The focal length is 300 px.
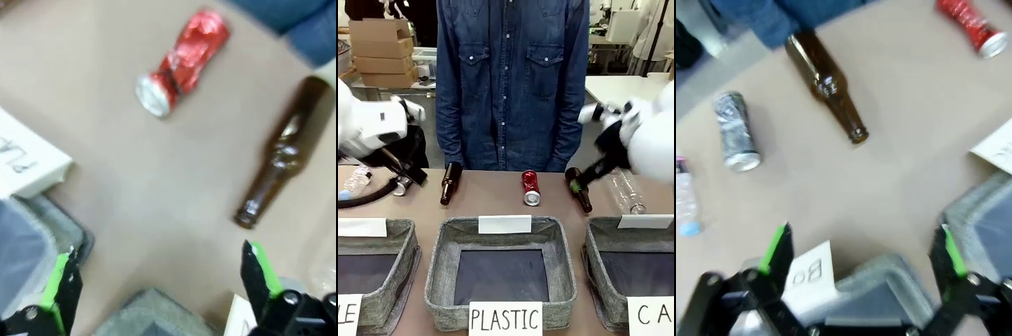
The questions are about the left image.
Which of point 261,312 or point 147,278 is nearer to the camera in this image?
point 261,312

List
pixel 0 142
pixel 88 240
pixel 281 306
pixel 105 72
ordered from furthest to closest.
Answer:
1. pixel 105 72
2. pixel 88 240
3. pixel 0 142
4. pixel 281 306

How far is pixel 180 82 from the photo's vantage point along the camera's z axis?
314 millimetres

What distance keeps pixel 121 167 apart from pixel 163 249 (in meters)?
0.100

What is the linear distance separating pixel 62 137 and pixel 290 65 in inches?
11.83

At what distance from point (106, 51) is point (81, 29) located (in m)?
0.052

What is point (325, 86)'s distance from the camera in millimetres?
313

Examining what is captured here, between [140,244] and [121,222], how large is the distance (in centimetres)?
3.2

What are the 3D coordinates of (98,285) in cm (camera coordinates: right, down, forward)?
(-7.5, 12.7, 30.2)

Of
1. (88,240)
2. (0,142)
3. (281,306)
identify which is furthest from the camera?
(88,240)

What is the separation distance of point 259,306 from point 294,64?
0.339m

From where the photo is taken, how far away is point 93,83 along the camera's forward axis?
342 millimetres

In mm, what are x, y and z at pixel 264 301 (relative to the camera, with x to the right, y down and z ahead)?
(41, 55, 112)

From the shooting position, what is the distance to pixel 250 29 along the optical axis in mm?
365

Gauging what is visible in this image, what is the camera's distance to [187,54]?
1.031ft

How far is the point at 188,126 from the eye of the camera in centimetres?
33.9

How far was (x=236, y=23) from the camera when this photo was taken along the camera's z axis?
366 millimetres

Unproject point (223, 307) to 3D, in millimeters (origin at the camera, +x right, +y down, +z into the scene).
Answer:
(63, 153, 304)

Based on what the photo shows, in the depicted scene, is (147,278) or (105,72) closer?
(147,278)

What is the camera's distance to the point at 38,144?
283 mm

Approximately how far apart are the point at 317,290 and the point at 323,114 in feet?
0.678

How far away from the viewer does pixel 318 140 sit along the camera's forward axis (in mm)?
309

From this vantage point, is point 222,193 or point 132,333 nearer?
point 132,333
